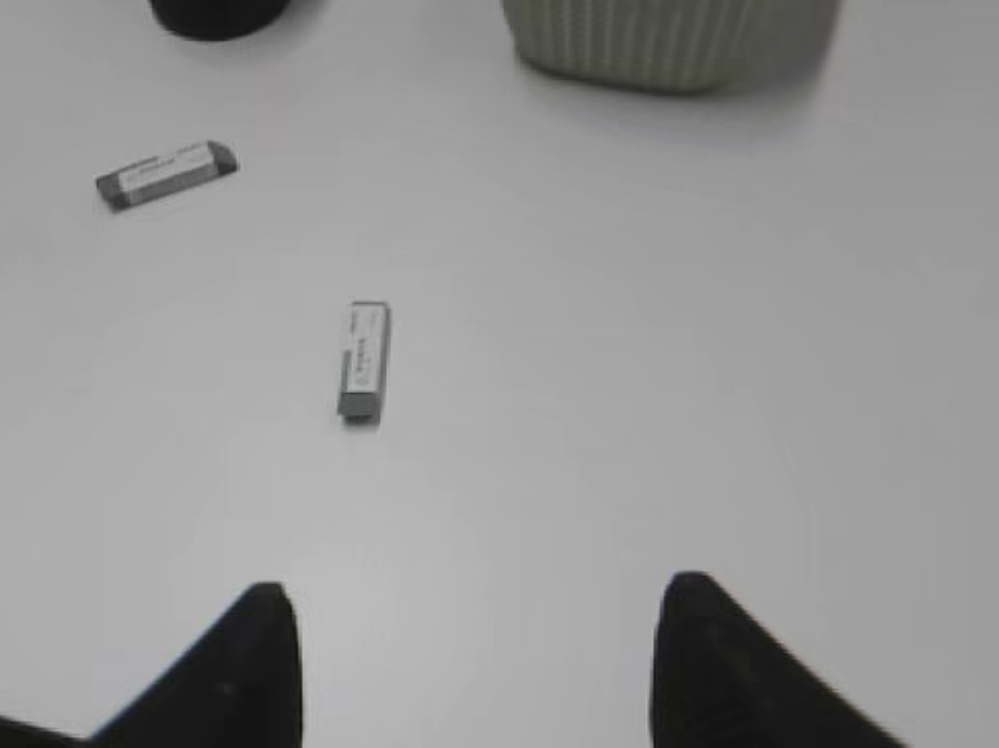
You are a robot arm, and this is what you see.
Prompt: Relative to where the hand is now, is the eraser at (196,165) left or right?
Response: Left.

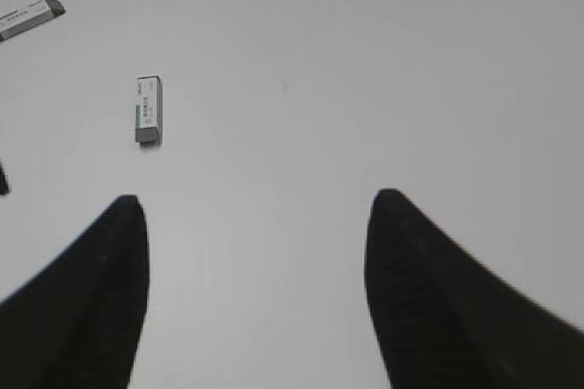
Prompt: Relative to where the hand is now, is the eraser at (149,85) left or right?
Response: Left.

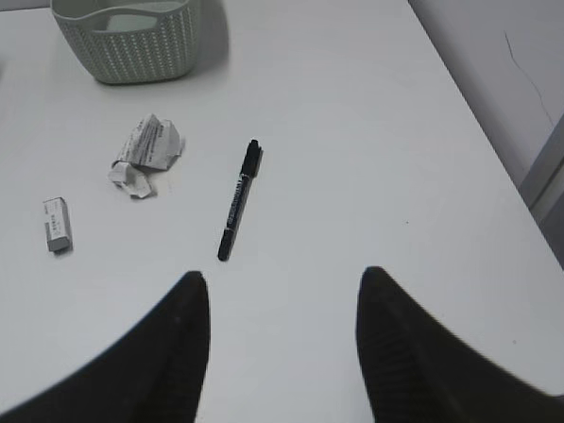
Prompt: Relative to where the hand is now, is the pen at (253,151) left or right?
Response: Left.

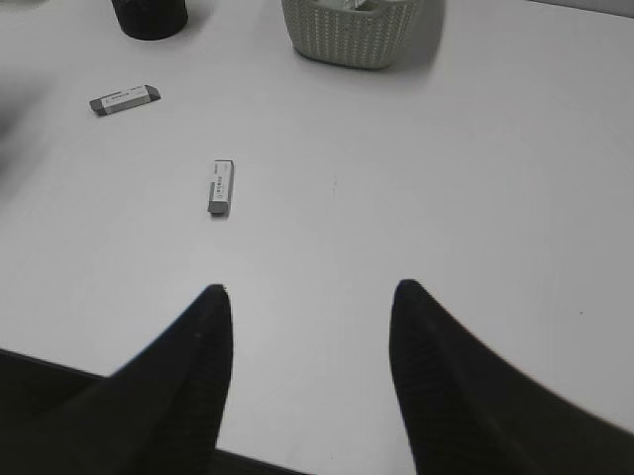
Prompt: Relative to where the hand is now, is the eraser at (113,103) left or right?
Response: Left.

